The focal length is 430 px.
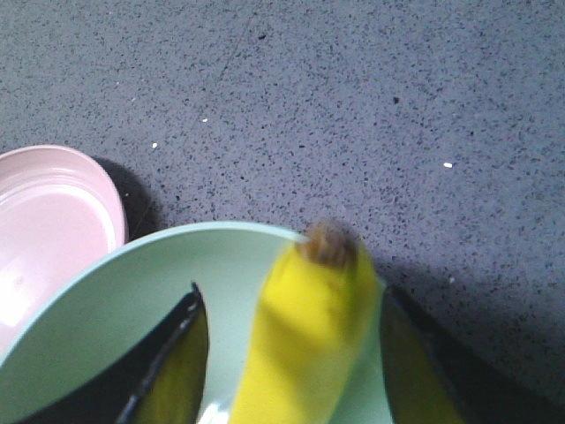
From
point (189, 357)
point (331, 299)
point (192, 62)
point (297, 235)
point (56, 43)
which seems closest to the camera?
point (189, 357)

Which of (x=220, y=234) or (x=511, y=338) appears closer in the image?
(x=220, y=234)

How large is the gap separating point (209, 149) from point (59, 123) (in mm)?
155

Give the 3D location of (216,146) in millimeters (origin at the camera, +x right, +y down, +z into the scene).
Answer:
(-51, -42, 320)

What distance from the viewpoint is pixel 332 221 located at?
0.27m

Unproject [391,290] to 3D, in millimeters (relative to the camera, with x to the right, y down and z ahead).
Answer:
(26, 21, 105)

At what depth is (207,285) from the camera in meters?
0.20

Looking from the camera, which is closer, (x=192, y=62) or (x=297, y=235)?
(x=297, y=235)

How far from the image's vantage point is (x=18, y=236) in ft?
1.08

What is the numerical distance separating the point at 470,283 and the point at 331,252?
129mm

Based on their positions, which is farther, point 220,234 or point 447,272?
point 447,272

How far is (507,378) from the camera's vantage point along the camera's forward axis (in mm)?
71

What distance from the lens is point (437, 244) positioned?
0.816 ft

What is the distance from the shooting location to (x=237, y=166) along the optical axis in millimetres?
307

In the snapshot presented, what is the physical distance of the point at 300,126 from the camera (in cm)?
30.8

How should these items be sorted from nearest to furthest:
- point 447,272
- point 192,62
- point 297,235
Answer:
point 297,235, point 447,272, point 192,62

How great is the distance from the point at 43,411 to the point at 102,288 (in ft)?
0.43

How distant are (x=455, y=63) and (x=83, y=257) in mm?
288

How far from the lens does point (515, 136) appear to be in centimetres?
26.4

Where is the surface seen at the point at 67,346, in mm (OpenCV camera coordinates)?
(-98, 64, 195)

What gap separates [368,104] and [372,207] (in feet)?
0.26

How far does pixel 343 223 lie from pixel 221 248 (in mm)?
106

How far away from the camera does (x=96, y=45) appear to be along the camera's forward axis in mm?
413
